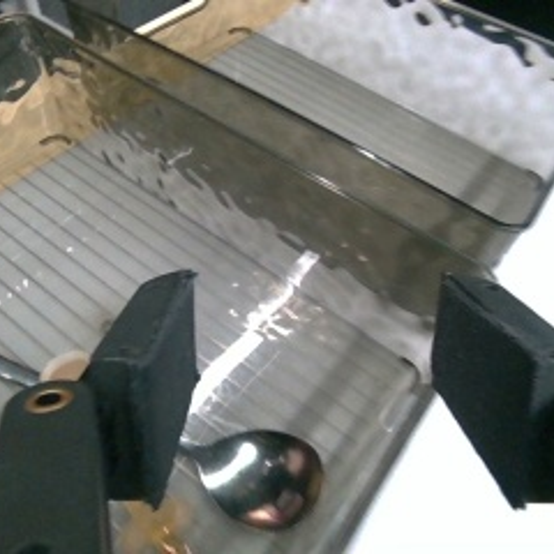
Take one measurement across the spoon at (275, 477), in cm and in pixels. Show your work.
Physical size ≈ 4.6 cm
Opposite edges: (207, 491), (323, 468)
Size in the image = sqrt((323 - 207)^2 + (491 - 468)^2) = 118 px
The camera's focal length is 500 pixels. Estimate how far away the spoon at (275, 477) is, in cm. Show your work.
Distance = focal length * physical size / size in the image = 500 * 4.6 / 118 = 19.5 cm
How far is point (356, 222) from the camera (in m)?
0.196
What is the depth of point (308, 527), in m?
0.190
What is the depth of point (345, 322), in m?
0.243
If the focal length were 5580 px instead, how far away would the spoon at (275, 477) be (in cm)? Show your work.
Distance = focal length * physical size / size in the image = 5580 * 4.6 / 118 = 217.5 cm
